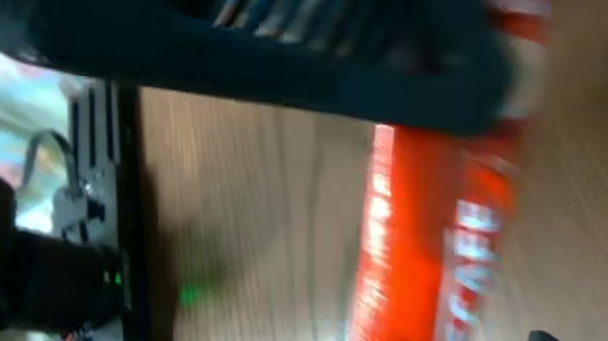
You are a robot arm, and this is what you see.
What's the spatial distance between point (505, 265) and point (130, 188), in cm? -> I get 28.9 centimetres.
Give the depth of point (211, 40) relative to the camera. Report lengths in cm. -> Close to 7.3 centimetres.
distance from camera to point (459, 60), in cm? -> Its depth is about 8.6 centimetres.
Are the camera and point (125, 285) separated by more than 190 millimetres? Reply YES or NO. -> YES.
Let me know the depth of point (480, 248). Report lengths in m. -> Close to 0.094 metres.
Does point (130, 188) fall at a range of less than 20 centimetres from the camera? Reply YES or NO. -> NO.
